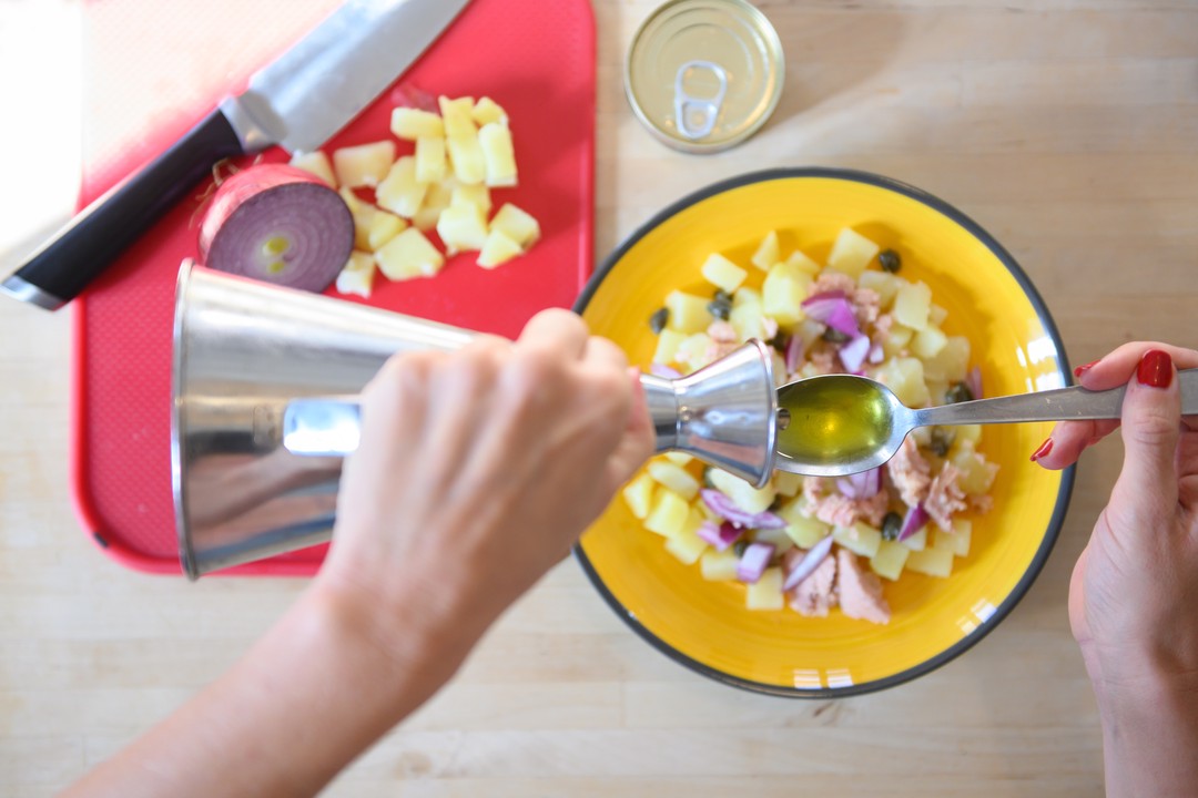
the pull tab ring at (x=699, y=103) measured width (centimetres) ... 2.0
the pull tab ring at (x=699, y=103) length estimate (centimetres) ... 3.4
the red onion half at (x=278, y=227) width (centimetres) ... 6.2
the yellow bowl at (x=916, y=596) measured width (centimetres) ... 21.5
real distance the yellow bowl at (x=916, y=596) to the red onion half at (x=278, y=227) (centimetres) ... 30.4
